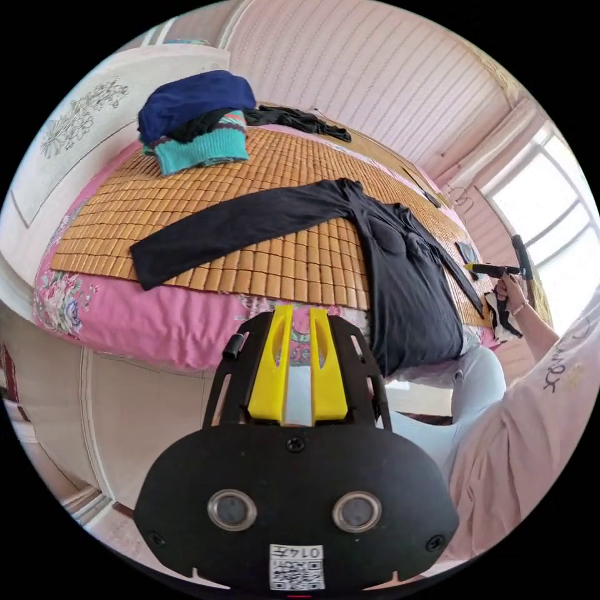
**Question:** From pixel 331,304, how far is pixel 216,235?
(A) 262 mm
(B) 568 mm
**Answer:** (A) 262 mm

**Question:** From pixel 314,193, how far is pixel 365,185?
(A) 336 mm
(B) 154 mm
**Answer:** (A) 336 mm

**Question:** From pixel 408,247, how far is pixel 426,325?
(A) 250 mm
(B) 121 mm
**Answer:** (A) 250 mm

